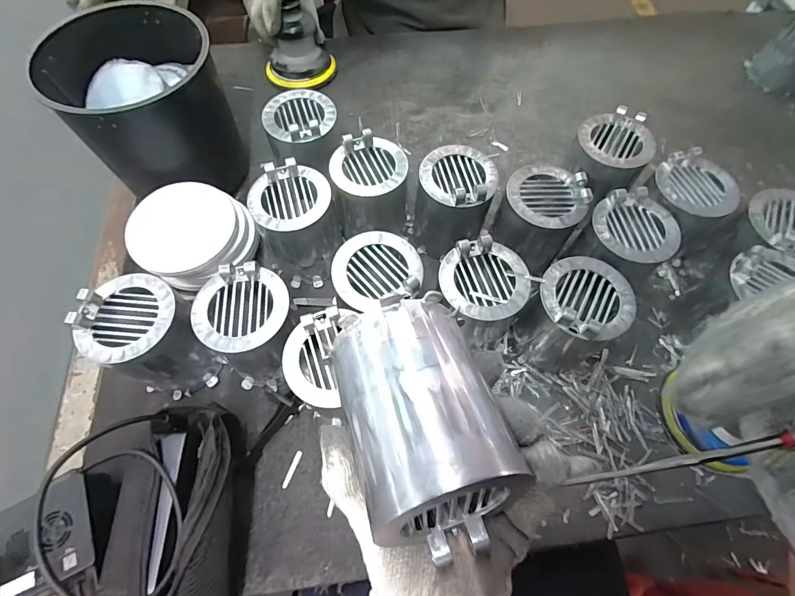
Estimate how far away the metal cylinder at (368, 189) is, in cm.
48.4
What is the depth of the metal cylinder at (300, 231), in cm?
46.3
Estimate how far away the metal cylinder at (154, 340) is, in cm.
39.9
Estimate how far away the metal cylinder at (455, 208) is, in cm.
47.9
